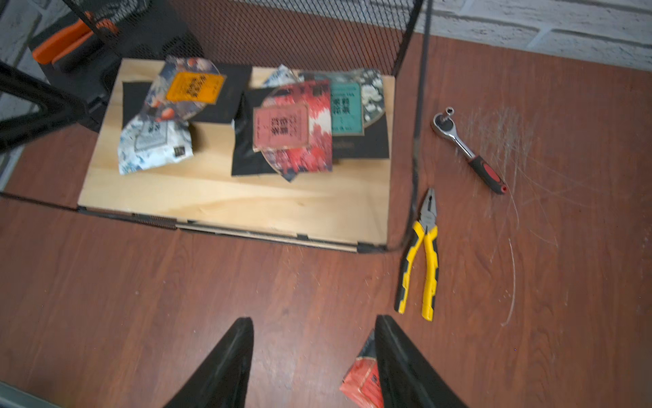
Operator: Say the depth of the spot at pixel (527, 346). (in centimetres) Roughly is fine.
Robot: About 32 cm.
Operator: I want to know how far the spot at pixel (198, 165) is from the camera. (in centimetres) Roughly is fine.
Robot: Around 22 cm.
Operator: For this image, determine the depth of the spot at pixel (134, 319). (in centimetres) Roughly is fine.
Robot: About 35 cm.
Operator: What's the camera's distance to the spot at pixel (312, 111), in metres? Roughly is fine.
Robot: 0.21 m.
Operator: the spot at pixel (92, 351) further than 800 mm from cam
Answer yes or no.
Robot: No
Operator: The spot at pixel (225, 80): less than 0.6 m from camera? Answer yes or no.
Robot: Yes
